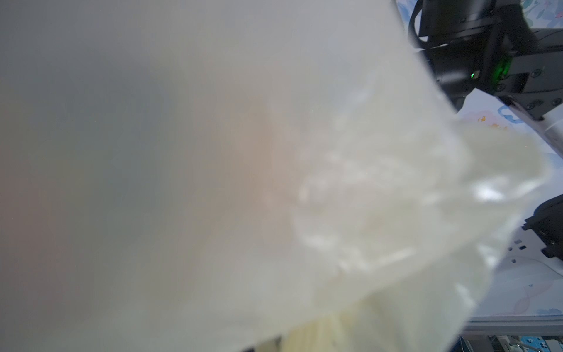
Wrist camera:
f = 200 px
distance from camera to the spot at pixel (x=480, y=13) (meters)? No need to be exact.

about 0.18 m

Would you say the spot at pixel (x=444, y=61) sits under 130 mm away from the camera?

no

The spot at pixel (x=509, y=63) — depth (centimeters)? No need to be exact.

about 19 cm

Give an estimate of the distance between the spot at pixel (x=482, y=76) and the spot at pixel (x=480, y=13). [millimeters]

about 54 mm

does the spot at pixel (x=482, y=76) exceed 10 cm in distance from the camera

yes

